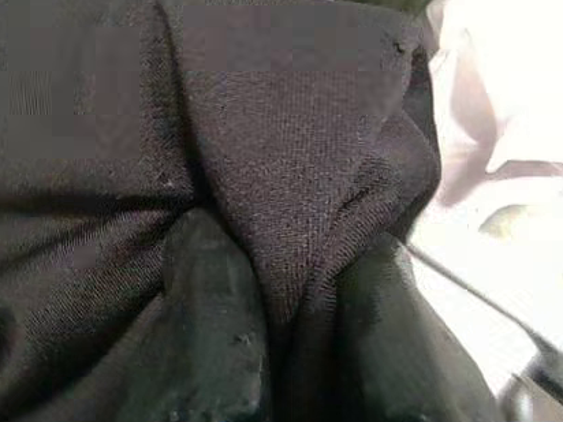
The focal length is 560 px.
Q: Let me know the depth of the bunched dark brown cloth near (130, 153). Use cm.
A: approximately 10 centimetres
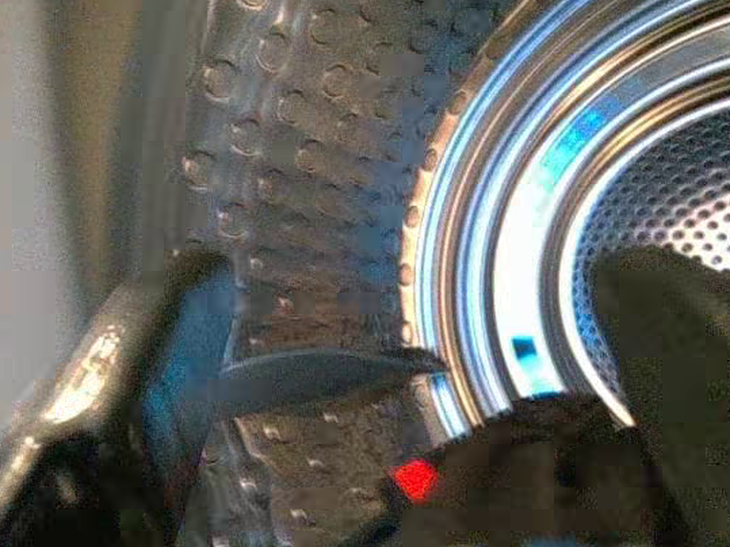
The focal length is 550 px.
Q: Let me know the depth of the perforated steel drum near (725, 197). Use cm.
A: approximately 48 centimetres
